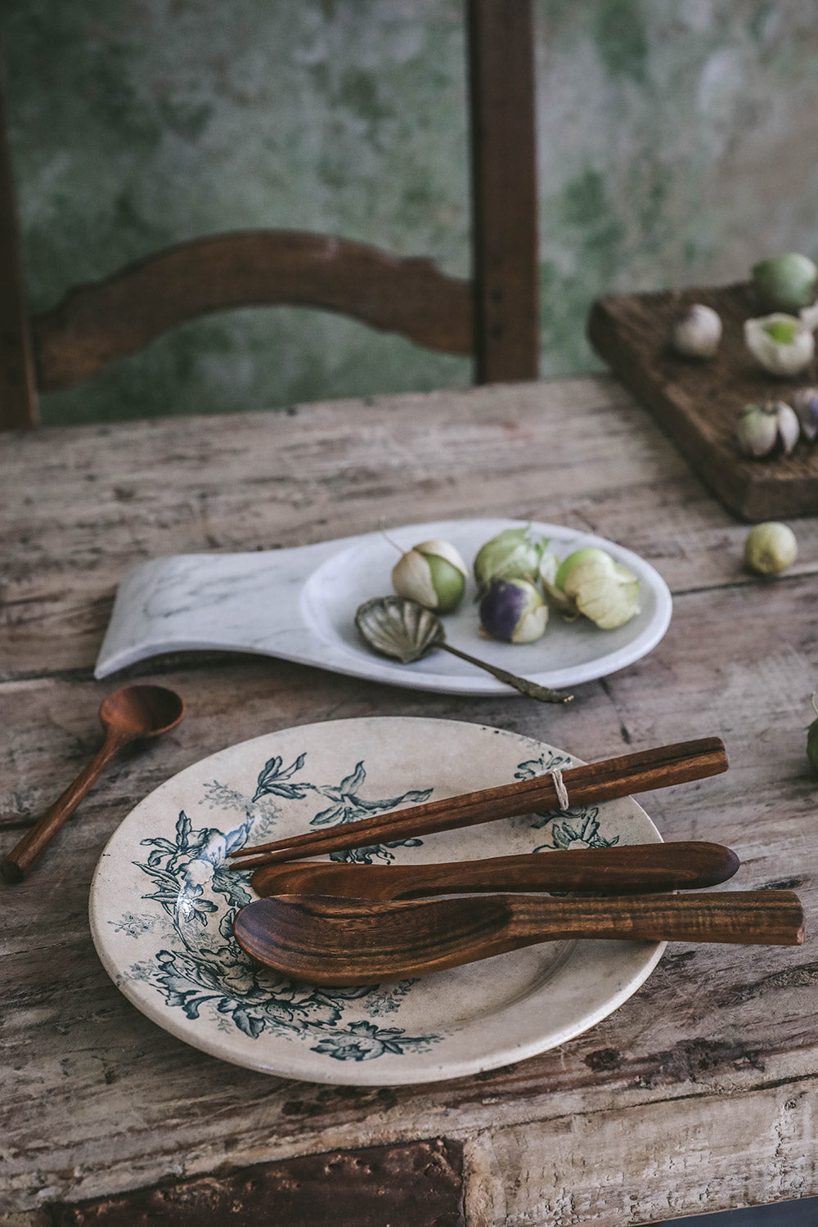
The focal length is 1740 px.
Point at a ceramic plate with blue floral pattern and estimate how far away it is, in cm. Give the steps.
Position in the image: (380, 1021)
Edges: (91, 893), (660, 947)
Span in pixels = sqrt((660 - 91)**2 + (947 - 893)**2) = 572 px
True span ~ 21.6 cm
Distance from the camera = focal length * true span / span in pixels = 1740 * 21.6 / 572 = 65.7 cm
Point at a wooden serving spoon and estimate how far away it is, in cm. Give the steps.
Position in the image: (493, 930)
Edges: (238, 940), (802, 915)
Span in pixels = sqrt((802 - 238)**2 + (940 - 915)**2) = 565 px
True span ~ 20.7 cm
Distance from the camera = focal length * true span / span in pixels = 1740 * 20.7 / 565 = 63.7 cm
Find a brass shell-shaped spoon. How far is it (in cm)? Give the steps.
Position in the image: (425, 635)
Edges: (357, 611), (565, 702)
Span in pixels = sqrt((565 - 357)**2 + (702 - 611)**2) = 227 px
True span ~ 11.1 cm
Distance from the camera = focal length * true span / span in pixels = 1740 * 11.1 / 227 = 85.1 cm
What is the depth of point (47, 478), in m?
1.103
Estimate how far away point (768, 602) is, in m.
0.916
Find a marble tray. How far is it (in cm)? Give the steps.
Position in the image: (330, 598)
Edges: (114, 603), (668, 622)
Span in pixels = sqrt((668 - 114)**2 + (622 - 603)**2) = 554 px
True span ~ 27.8 cm
Distance from the camera = focal length * true span / span in pixels = 1740 * 27.8 / 554 = 87.3 cm
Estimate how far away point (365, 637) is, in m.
0.849
